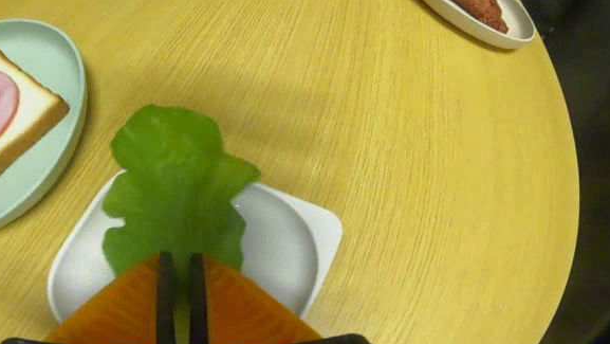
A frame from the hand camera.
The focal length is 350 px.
**Q: distance between point x=144, y=1 and point x=467, y=137? (Unit: centimeters) Leave out the unit.**
33.4

**Range to point x=288, y=289? (Unit: centimeters) Leave out the unit.**
19.3

**Could you estimate how far point x=144, y=1 is from the camera? (Unit: centimeters) Leave out the unit.**
27.1

**What's the additional depth of point x=188, y=97 compared with point x=4, y=192? (Unit: centimeters) Leave out the unit.**
7.4

**How far does point x=78, y=158 lie from the point of view of this shot? (Unit: centimeters) Leave out the unit.**
19.6

**If you measured straight from point x=4, y=192 to point x=72, y=49 with a ruler, what would you get? (Unit: centimeters) Leave out the unit.**
12.7

**Need the farther of point x=467, y=137 and point x=72, y=49 from the camera.**
point x=467, y=137

